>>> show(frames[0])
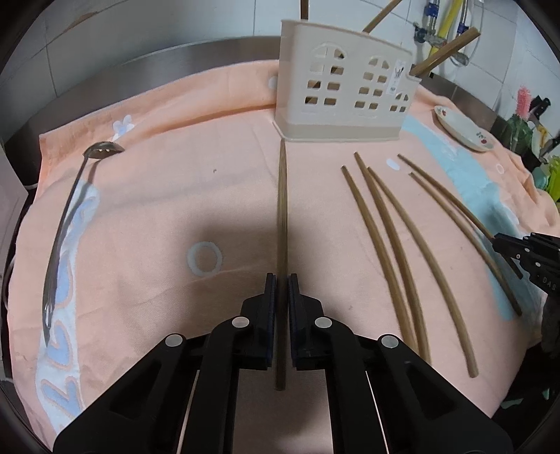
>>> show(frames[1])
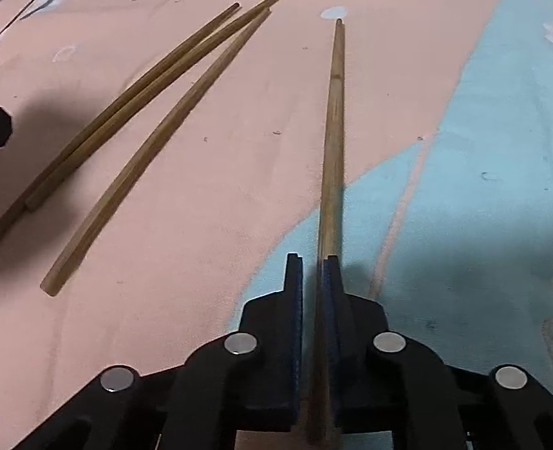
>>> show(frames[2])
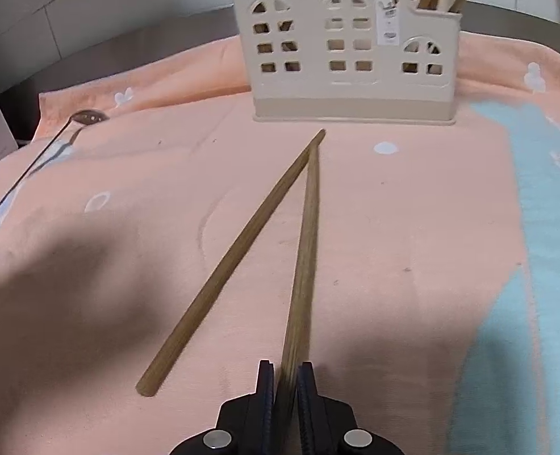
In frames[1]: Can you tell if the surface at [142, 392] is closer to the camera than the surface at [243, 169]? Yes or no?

yes

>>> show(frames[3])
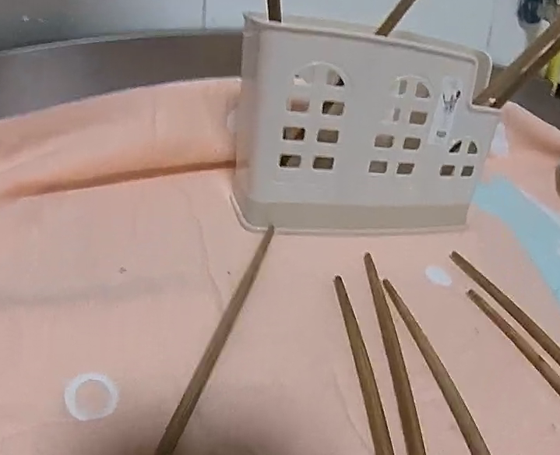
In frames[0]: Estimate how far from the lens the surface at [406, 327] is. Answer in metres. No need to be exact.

about 0.12 meters

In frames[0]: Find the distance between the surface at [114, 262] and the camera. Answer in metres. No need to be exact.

about 0.13 meters

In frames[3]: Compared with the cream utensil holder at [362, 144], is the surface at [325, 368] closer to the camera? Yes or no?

yes

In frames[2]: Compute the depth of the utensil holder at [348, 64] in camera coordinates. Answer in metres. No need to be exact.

about 0.27 meters

